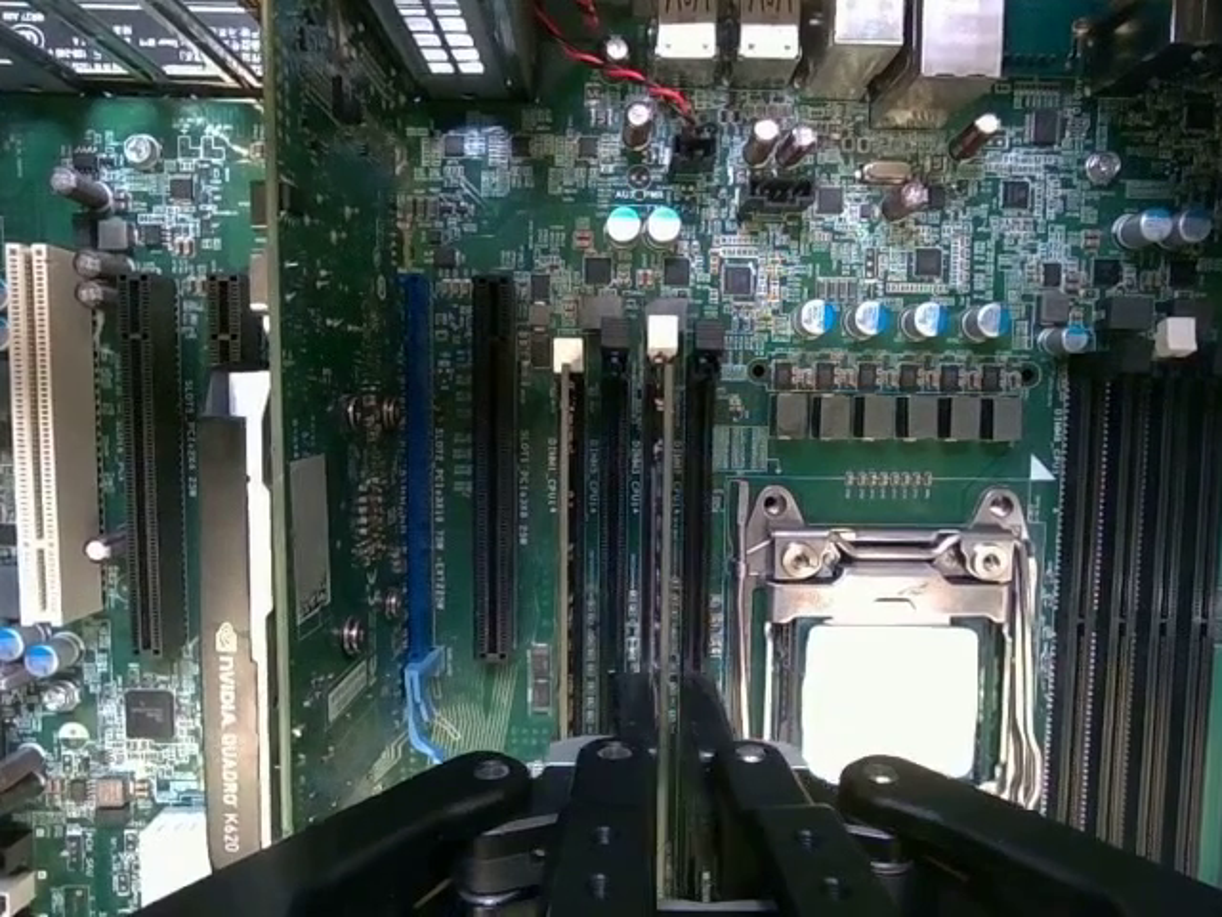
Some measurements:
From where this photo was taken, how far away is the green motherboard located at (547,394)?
18.1 centimeters.
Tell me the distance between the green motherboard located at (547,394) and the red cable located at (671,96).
7.1 centimeters.
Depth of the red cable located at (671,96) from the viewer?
15.3 centimeters.
